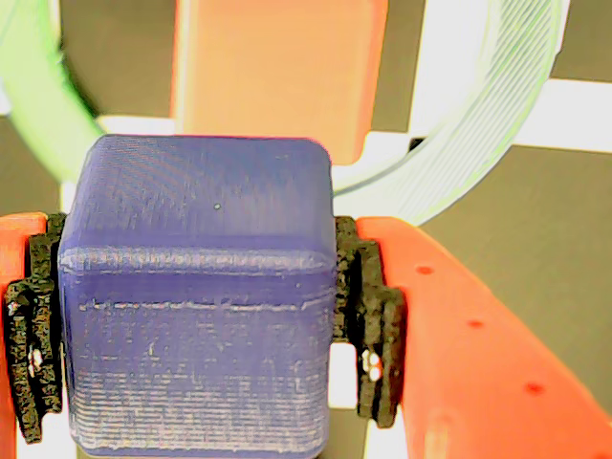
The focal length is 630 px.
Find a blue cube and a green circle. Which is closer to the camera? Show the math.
Blue cube: pixel (196, 306), depth: about 10.0 cm
Green circle: pixel (521, 104), depth: about 22.1 cm
Depths: 10.0 < 22.1
Answer: blue cube
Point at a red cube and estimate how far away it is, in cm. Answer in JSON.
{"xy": [272, 73], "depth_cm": 21.1}
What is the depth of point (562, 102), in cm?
22.4
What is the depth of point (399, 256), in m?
0.116
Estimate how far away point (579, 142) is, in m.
0.229
